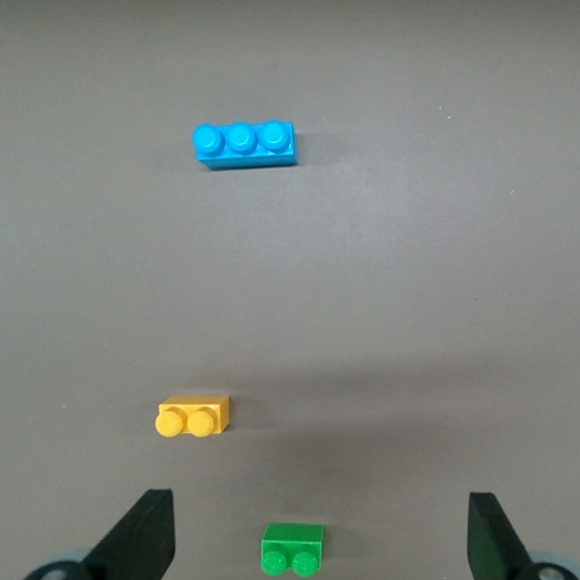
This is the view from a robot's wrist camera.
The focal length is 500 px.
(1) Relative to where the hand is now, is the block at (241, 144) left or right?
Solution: left
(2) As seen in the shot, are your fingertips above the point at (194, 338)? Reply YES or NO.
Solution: NO
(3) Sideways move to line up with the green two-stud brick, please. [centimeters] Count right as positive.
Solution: -5.5
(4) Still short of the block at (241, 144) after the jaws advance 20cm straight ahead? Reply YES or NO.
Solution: YES
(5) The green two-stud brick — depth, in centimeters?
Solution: 51.5
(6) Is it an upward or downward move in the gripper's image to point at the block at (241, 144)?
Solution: up
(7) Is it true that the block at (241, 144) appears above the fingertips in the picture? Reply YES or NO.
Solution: YES
